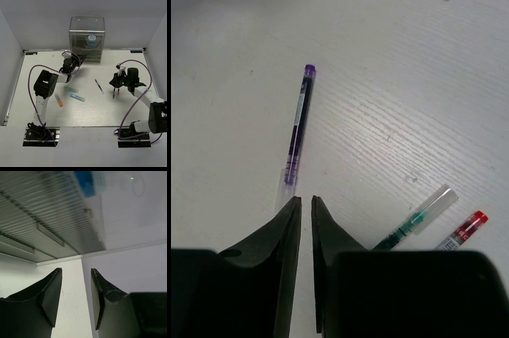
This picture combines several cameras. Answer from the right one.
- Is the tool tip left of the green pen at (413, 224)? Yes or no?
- Yes
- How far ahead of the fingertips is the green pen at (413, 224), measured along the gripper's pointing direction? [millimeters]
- 25 millimeters from the fingertips.
